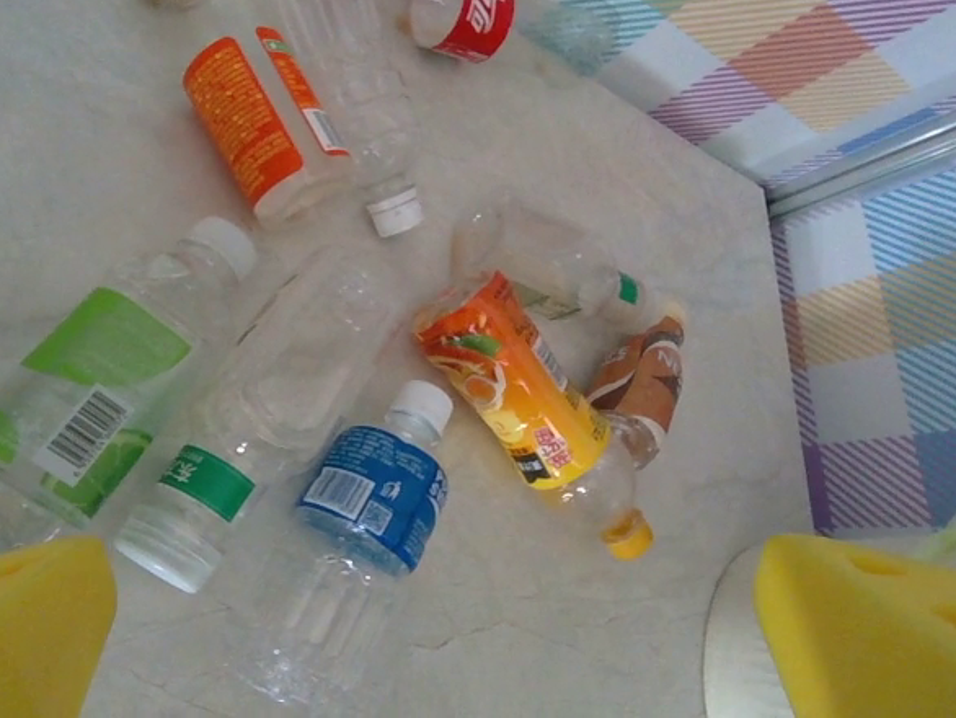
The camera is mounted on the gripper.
If the gripper must move toward the orange cap at pixel (627, 539), should it shift right or left in this view?
(a) left
(b) right
(b)
To get the orange cap at pixel (627, 539) out of the picture by the longest sideways route, do I slide it right or left?
(a) right
(b) left
(b)
